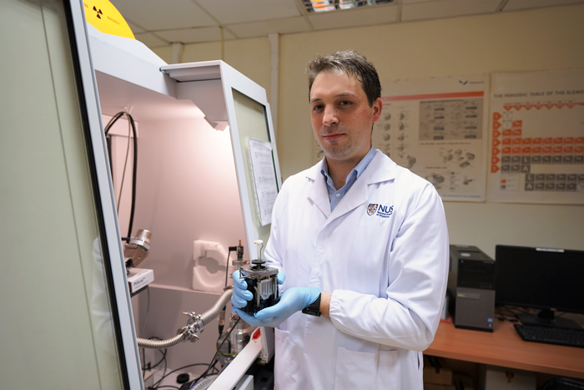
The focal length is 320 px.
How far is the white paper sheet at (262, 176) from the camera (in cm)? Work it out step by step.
Opposite edges: (257, 139), (269, 223)
Actual size ≈ 37.3 cm
Apparent size = √((269 - 257)² + (223 - 139)²) = 85 px
Depth = focal length × actual size / apparent size = 320 × 37.3 / 85 = 140.4 cm
